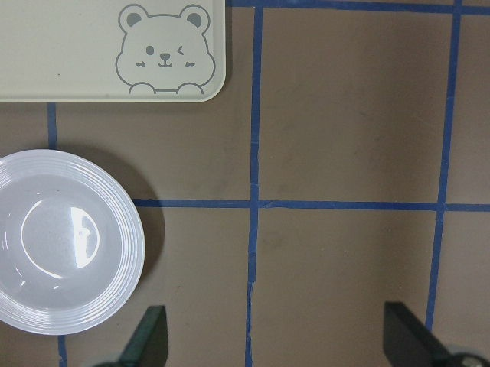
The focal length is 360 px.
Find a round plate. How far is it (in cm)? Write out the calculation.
Pixel: (72, 238)
Edge pixels: (72, 154), (72, 332)
Span in pixels = 332 - 154 = 178 px
Physical span ≈ 22.0 cm
Distance = focal length · physical span / span in pixels = 360 · 22.0 / 178 = 44.5 cm
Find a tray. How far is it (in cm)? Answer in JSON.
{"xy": [70, 50], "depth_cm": 41.2}
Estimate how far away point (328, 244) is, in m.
0.457
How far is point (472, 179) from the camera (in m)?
0.449
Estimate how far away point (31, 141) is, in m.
0.429
